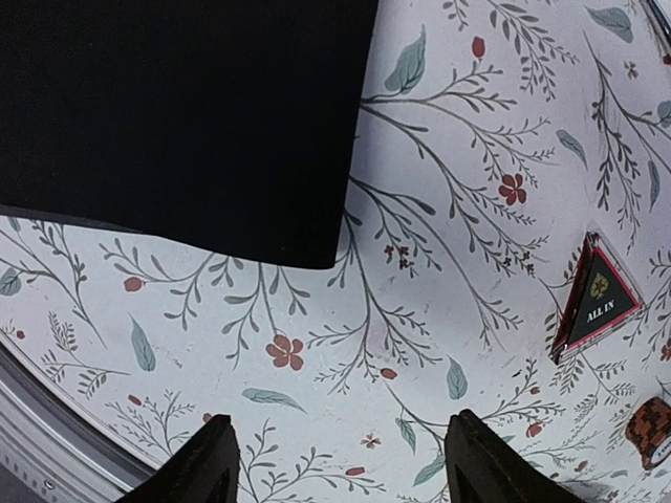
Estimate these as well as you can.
| estimated depth of the spot at pixel <40, 197> | 132 mm |
| the spot at pixel <441, 341> camera distance | 155 mm |
| distance from camera to the spot at pixel <194, 214> | 132 mm |
